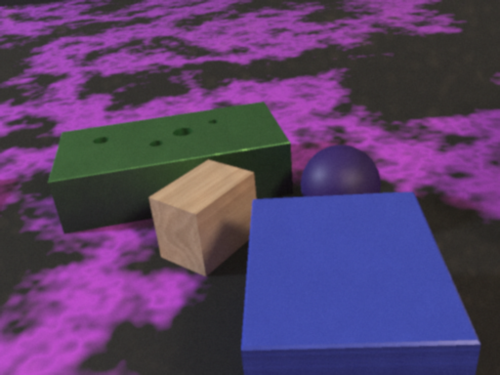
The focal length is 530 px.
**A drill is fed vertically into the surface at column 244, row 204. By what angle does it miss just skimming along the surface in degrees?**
0

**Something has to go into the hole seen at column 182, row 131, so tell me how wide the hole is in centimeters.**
1.2

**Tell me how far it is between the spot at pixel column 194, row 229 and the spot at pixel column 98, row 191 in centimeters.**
7.3

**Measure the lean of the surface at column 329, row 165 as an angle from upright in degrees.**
55

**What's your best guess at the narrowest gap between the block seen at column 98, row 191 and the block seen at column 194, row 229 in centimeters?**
0.8

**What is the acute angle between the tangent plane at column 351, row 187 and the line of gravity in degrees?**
25

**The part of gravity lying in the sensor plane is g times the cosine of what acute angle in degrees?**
30

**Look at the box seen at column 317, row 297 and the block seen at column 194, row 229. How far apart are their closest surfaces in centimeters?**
2.5

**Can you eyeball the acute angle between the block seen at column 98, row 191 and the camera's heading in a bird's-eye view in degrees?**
82

